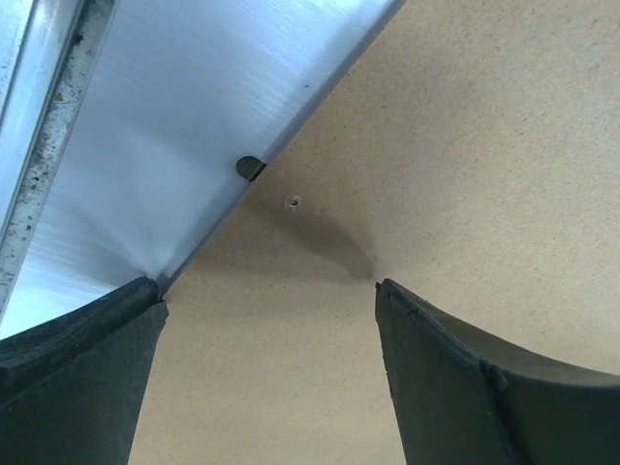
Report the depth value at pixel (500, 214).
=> 14.6 cm.
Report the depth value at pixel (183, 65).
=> 9.8 cm.
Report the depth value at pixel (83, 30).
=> 9.6 cm.
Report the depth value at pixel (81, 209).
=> 11.9 cm.
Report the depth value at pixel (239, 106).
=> 10.7 cm.
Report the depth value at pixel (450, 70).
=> 11.0 cm.
